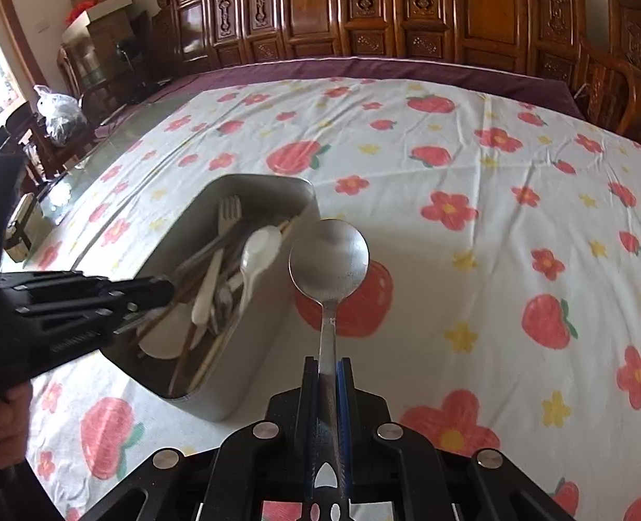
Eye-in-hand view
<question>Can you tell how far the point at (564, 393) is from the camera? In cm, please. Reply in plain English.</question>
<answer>16.6 cm from the camera.</answer>
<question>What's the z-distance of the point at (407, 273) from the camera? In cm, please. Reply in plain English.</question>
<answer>About 25.9 cm from the camera.</answer>
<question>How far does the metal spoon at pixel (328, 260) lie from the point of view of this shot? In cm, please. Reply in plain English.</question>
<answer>The metal spoon at pixel (328, 260) sits about 16.0 cm away.</answer>
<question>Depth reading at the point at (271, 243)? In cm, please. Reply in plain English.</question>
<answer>The depth is 26.6 cm.</answer>
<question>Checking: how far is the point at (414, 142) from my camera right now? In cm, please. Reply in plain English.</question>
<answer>Around 38.4 cm.</answer>
